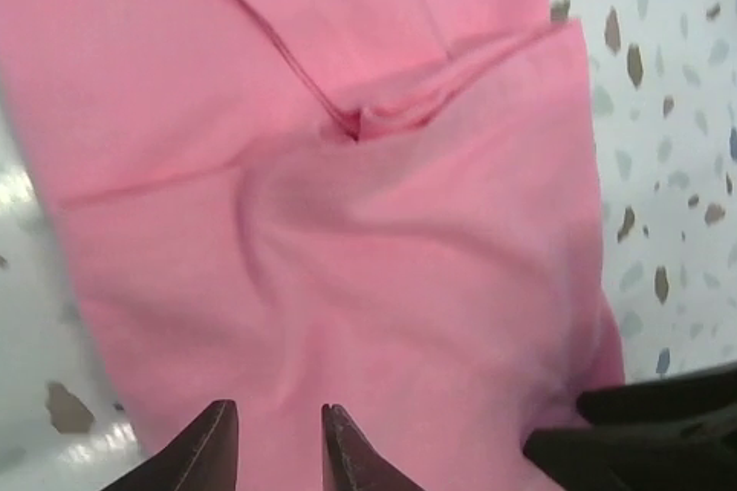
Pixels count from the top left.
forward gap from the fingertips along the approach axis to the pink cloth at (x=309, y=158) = 9.7 cm
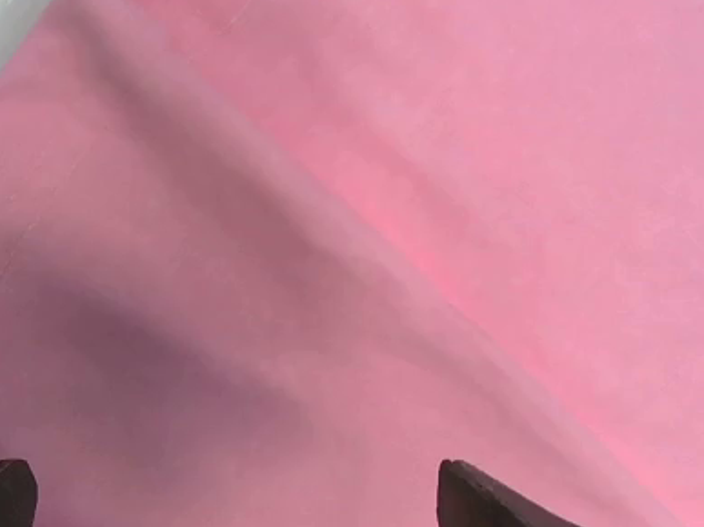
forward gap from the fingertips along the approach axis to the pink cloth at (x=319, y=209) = 6.7 cm
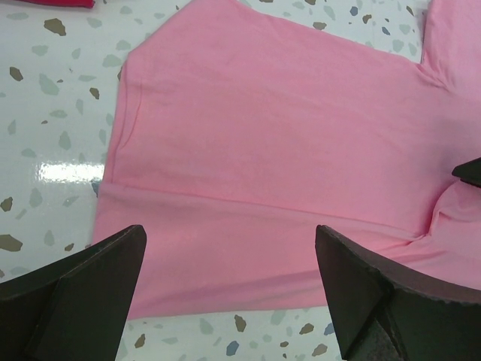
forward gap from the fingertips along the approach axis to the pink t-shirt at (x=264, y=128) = 19.1 cm
